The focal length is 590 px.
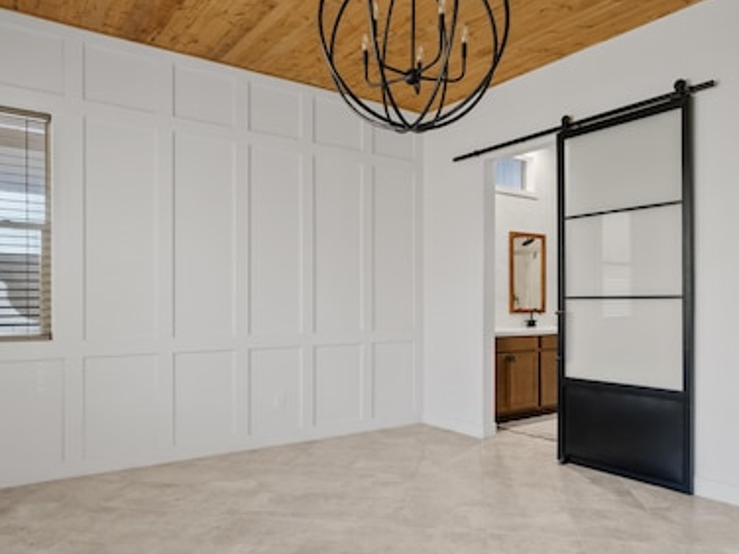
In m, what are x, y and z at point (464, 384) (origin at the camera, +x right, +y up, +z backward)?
(0.87, -0.98, -5.34)

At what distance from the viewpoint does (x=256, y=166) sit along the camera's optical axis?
487 centimetres

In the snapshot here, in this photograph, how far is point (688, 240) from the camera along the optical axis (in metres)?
3.71

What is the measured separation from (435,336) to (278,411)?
169cm

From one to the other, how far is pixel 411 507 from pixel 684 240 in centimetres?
237

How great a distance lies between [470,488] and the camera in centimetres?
376

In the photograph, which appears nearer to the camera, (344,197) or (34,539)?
(34,539)

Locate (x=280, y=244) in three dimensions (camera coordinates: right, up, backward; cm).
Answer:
(-75, 26, -496)

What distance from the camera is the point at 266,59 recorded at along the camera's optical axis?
15.3 ft

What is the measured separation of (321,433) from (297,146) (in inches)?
97.7

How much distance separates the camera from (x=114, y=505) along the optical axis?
11.2ft

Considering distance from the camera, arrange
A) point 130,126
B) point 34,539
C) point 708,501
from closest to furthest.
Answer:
point 34,539 → point 708,501 → point 130,126

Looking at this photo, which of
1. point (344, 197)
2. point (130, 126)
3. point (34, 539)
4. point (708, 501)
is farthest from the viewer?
point (344, 197)

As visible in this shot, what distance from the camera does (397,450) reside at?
470 centimetres

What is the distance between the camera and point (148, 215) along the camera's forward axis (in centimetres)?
436

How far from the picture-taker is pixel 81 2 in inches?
150

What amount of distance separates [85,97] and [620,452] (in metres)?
4.45

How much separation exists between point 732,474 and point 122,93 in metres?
4.75

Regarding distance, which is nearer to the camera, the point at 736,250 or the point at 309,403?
the point at 736,250

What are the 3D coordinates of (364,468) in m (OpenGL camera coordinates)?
(-0.03, -1.39, -4.20)

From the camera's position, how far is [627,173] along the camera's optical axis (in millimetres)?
4105

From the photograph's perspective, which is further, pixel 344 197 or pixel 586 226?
pixel 344 197

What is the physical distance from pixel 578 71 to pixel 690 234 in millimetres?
1541
